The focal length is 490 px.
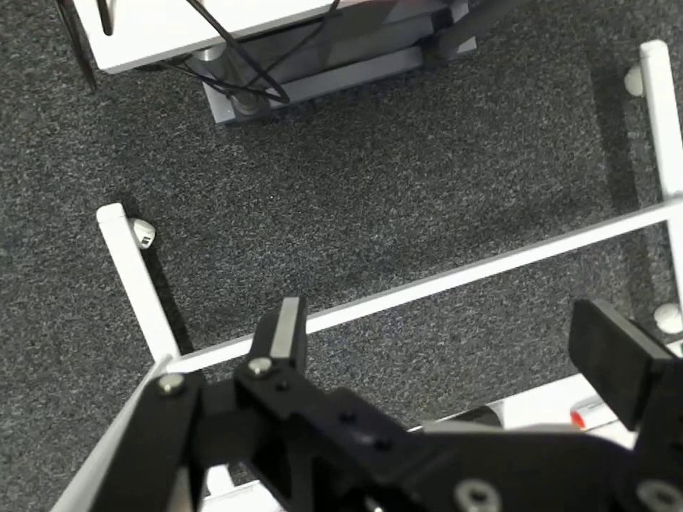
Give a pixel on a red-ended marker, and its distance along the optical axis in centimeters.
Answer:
(589, 413), 47.2 centimeters

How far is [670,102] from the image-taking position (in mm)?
1124

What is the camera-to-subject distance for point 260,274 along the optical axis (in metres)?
1.220

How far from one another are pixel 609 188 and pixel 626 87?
0.250 meters

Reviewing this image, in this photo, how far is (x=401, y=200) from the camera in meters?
1.221

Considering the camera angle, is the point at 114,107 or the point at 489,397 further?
the point at 489,397

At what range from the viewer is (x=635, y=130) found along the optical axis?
1246 millimetres

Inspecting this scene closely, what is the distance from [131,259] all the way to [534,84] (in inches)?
41.05

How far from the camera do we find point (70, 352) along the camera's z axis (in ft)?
3.967

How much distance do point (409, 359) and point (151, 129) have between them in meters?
0.863

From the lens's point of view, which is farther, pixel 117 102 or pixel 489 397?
pixel 489 397

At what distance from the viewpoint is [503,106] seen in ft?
3.940

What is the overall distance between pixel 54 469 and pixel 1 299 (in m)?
0.464

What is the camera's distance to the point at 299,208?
3.935 ft

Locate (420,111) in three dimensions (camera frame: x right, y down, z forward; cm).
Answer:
(19.1, -35.2, 118.4)

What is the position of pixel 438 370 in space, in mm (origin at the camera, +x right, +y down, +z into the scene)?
(263, 311, 1317)

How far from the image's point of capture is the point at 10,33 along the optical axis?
41.95 inches
